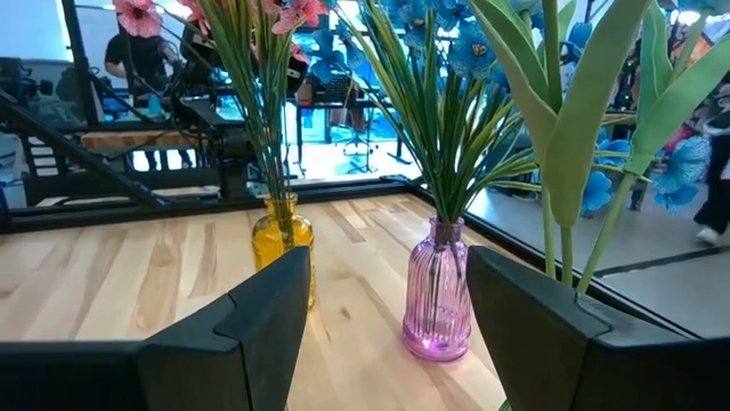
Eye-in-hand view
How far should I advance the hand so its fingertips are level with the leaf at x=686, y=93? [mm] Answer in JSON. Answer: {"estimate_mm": 94}
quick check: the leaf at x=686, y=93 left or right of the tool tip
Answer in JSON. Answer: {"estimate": "right"}
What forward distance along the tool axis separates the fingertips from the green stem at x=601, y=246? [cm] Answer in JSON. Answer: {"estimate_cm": 8.6}
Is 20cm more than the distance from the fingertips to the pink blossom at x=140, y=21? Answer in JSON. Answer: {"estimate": false}
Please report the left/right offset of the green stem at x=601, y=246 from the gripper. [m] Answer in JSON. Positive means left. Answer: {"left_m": -0.121}
